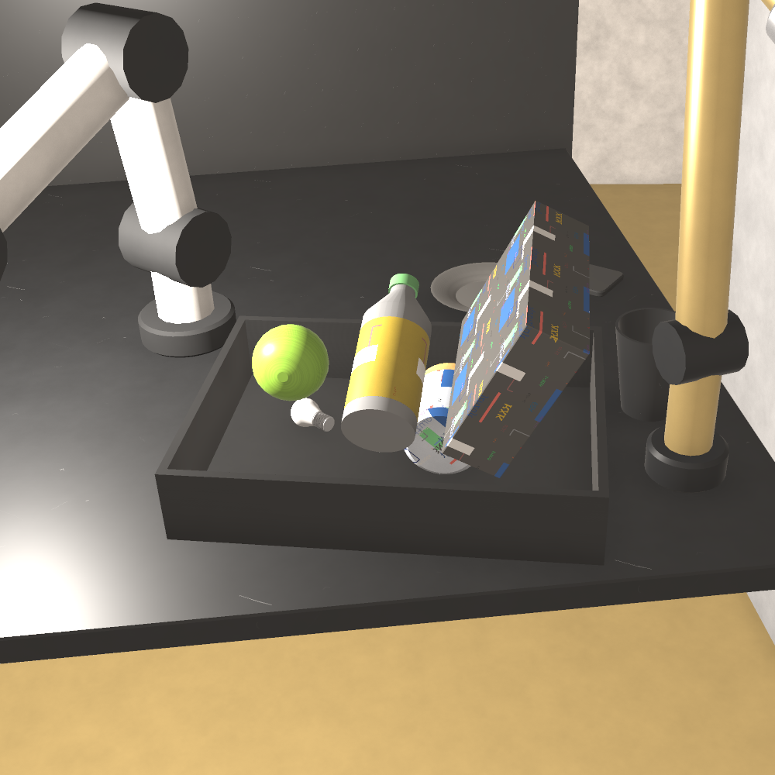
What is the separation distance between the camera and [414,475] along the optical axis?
1095mm

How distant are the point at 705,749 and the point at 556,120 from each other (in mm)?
1027

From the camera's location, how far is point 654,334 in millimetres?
1023

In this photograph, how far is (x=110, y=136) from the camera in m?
1.79

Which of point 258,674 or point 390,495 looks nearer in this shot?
point 390,495

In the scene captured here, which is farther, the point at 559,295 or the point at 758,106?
the point at 758,106

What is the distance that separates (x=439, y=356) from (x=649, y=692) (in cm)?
85.6

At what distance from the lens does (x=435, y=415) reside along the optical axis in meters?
1.05

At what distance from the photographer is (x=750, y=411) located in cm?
188.8

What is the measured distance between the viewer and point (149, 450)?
1157 mm

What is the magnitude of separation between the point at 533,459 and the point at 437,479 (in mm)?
101

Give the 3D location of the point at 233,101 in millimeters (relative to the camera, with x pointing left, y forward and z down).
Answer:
(247, 1777, -458)

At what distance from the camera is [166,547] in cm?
102.2

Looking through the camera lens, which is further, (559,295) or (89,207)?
(89,207)

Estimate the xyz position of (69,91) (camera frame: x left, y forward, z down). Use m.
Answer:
(0.316, 1.099, -0.294)

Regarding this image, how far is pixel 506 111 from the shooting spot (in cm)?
182.7

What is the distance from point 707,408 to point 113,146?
114.7cm
